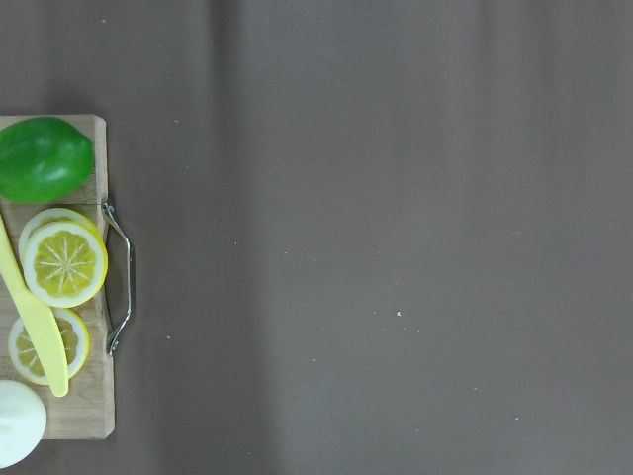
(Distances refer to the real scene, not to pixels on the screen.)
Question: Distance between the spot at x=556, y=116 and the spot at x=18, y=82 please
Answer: 16 inches

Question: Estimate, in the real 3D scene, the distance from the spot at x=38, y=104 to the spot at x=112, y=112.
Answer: 2 inches

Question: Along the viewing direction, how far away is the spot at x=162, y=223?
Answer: 14 inches

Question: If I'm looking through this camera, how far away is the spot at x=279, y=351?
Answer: 14 inches

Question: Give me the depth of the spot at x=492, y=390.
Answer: 14 inches

